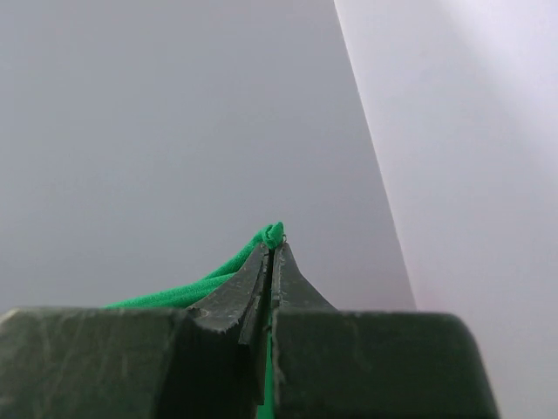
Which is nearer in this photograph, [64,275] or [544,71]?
[544,71]

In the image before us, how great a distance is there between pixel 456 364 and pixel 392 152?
745 millimetres

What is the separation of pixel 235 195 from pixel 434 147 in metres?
0.43

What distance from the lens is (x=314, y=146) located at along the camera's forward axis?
0.78 m

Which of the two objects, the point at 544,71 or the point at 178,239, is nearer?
the point at 544,71

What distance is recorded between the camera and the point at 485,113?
0.45 metres

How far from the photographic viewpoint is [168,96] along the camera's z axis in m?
0.72

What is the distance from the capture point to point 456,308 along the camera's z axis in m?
0.67

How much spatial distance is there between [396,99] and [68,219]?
0.74 m

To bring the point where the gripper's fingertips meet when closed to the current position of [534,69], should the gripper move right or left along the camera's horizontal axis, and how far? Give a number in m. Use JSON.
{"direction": "right", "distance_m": 0.274}

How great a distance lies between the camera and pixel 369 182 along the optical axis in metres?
0.82

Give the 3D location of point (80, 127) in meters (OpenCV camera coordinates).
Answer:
(-0.432, -0.169, 0.714)

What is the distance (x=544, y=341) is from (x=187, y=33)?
0.80 metres

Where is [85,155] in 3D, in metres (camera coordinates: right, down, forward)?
(-0.431, -0.112, 0.728)

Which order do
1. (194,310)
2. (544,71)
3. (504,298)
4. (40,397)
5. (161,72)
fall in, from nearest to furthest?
(40,397) < (194,310) < (544,71) < (504,298) < (161,72)

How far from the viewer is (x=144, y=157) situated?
0.74 metres

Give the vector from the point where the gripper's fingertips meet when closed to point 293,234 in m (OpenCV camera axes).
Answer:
(0.023, 0.044, 0.677)

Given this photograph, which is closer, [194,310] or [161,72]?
[194,310]

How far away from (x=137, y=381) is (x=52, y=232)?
891 mm

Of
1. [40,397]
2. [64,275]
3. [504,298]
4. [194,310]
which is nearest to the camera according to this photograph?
[40,397]

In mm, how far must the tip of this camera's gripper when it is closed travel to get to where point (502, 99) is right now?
408

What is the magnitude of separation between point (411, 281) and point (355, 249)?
16.5 centimetres

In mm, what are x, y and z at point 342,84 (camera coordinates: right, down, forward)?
(124, -274, 755)

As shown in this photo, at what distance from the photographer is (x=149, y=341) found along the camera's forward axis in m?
0.03

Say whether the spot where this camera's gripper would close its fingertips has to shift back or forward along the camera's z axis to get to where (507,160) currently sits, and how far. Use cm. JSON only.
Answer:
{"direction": "forward", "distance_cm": 28.1}

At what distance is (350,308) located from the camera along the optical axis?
89.0 cm

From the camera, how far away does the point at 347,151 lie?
79.4 centimetres
